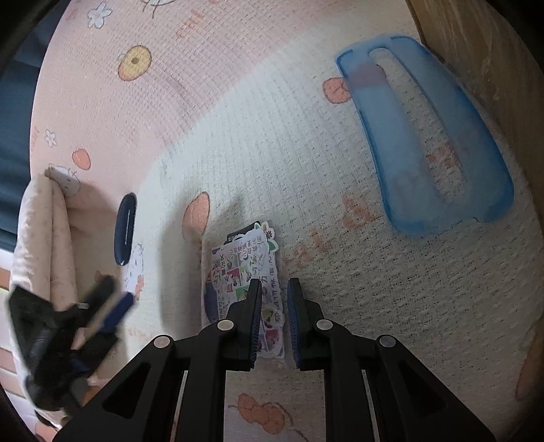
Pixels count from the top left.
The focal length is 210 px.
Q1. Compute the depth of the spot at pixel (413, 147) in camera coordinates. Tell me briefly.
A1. 8.8 cm.

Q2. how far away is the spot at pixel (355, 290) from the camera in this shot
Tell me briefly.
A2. Roughly 9.9 cm from the viewpoint.

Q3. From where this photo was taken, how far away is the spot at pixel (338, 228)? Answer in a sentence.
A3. That's 11.3 cm.

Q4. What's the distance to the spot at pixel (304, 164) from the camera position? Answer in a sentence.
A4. Its depth is about 13.6 cm.

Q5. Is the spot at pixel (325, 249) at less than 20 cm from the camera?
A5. Yes

